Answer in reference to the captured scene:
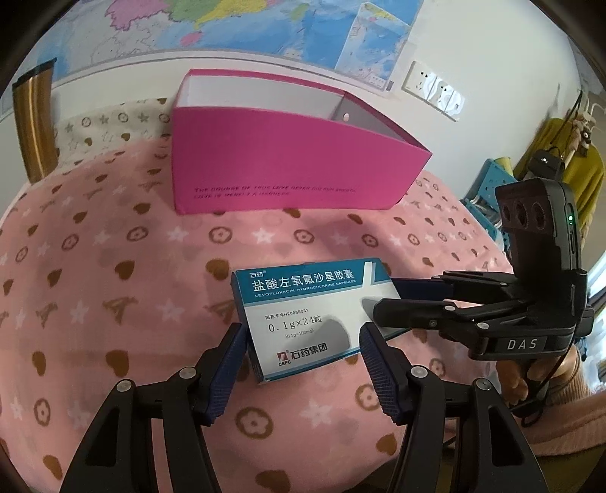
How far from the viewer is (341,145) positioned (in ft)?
0.645

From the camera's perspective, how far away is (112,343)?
0.108 metres

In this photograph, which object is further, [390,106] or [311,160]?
[390,106]

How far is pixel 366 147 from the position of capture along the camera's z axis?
207mm

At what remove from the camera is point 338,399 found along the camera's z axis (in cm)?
13.5

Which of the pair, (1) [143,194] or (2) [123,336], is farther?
(1) [143,194]

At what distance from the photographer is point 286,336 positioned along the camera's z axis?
0.118 metres

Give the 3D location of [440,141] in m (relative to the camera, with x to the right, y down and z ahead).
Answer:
(0.409, -0.375, 0.537)

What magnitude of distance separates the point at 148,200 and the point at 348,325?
0.222 metres

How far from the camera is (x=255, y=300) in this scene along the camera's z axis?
0.406 ft

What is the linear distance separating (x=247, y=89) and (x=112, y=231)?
305mm

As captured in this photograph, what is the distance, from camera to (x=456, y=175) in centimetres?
67.6

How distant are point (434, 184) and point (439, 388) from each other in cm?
54.3

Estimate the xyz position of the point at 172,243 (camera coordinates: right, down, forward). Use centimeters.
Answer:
(-11.1, -2.0, 17.3)

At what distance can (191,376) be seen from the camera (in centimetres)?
7.1

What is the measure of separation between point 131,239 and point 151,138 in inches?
9.24

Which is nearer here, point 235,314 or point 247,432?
point 247,432

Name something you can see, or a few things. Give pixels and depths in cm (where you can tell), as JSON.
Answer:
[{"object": "worktop", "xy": [113, 303], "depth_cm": 12.4}, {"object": "gold tumbler", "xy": [34, 125]}, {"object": "map", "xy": [227, 22]}, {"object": "bin", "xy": [287, 167], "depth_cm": 20.0}, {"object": "box", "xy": [303, 314], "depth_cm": 12.9}]
